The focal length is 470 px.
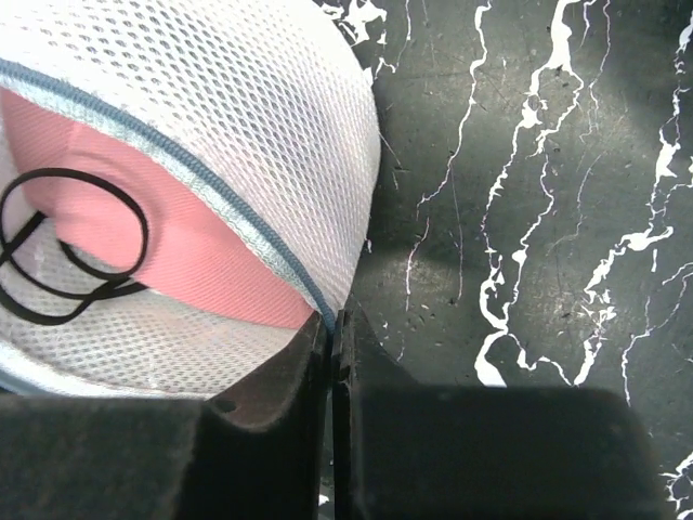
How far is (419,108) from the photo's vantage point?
238mm

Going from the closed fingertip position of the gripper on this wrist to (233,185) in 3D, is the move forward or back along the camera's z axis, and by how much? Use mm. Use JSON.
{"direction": "back", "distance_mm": 31}

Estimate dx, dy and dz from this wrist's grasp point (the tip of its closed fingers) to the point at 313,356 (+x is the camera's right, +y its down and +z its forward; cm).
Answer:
(-0.3, 0.2, -4.8)

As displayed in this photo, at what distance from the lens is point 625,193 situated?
22.1 cm

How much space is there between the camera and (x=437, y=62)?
0.758 feet

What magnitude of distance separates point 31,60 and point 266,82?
0.05m

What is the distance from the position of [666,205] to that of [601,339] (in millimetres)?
74

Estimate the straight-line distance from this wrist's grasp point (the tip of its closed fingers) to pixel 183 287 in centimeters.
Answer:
8.3

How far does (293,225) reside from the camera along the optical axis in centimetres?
13.2

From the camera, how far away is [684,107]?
0.21m

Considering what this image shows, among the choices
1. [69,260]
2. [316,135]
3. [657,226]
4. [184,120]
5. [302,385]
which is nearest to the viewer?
[302,385]

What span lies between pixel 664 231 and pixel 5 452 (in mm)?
260

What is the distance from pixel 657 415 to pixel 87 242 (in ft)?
0.95

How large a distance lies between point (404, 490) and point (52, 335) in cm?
19.1

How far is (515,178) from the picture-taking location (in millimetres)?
233

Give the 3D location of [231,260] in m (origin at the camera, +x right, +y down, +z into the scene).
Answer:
(-0.048, 0.000, 0.198)

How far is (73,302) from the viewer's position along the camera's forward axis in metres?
0.19

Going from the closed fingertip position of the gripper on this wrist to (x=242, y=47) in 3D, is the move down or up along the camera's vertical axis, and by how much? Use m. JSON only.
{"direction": "up", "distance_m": 0.076}

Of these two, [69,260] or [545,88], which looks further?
[545,88]

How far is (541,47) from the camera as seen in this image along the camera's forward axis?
217 mm

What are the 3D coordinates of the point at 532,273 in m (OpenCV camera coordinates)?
(0.097, 0.007, 0.242)

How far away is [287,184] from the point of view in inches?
5.17

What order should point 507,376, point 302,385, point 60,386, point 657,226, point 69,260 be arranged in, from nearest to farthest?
1. point 302,385
2. point 60,386
3. point 69,260
4. point 657,226
5. point 507,376

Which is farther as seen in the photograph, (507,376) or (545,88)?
(507,376)

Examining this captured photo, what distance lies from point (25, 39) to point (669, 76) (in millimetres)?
241

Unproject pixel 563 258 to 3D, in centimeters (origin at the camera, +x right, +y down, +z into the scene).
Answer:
(11.1, -0.1, 23.6)
